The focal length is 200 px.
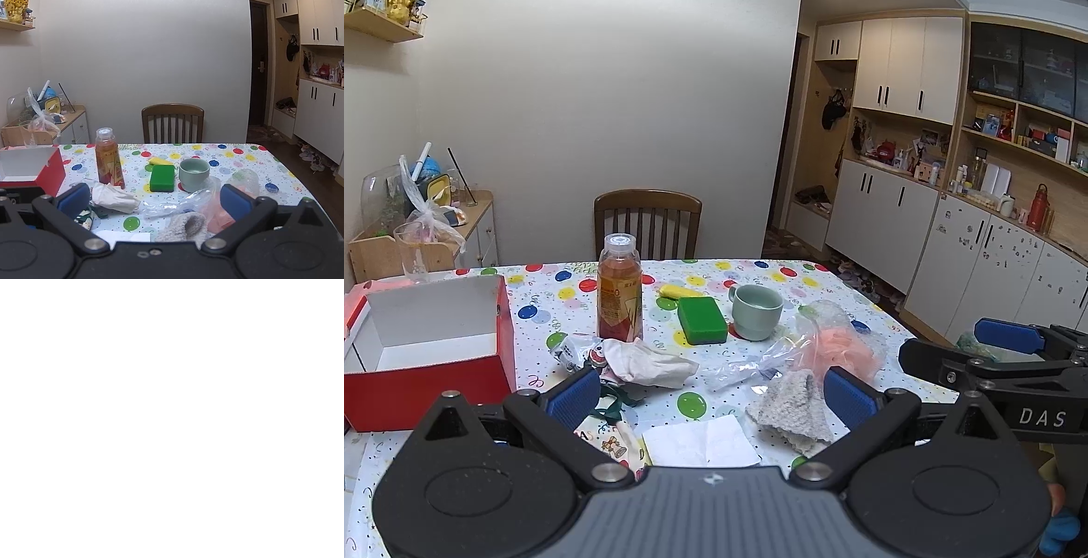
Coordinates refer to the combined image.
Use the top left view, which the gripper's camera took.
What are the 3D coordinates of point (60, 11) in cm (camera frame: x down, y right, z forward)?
(-97.9, -82.2, 115.7)

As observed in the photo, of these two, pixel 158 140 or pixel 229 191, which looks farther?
pixel 158 140

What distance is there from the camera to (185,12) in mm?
1275

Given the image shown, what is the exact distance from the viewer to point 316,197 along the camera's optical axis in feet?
5.087

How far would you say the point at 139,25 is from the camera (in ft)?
4.207

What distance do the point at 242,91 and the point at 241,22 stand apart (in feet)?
1.813

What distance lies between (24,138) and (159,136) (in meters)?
0.999

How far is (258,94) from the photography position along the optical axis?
3147 millimetres

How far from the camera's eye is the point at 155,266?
0.157ft

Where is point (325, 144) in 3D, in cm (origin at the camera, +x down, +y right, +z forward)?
(6.3, 184.6, 193.5)

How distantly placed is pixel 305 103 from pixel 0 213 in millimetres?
2930

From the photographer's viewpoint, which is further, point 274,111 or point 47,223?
point 274,111

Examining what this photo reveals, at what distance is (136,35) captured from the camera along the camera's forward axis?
130.9 cm

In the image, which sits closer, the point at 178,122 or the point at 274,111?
the point at 178,122

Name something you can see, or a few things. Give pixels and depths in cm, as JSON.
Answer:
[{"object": "red box", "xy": [31, 170], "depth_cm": 61.2}, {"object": "knitted cloth", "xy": [184, 226], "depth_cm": 36.4}]

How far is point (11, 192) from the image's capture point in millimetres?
119

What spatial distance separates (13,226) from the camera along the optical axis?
0.050 m

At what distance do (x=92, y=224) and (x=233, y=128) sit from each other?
1.410 meters
